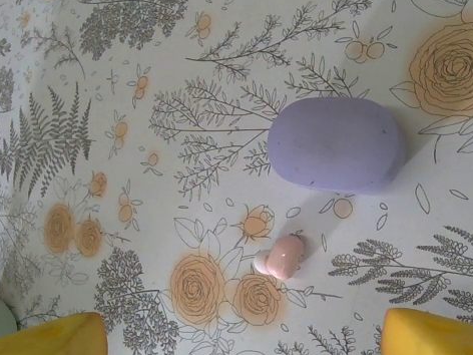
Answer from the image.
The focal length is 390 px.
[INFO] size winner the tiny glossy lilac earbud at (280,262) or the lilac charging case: lilac charging case
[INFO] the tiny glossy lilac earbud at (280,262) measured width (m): 0.016
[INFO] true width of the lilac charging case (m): 0.039
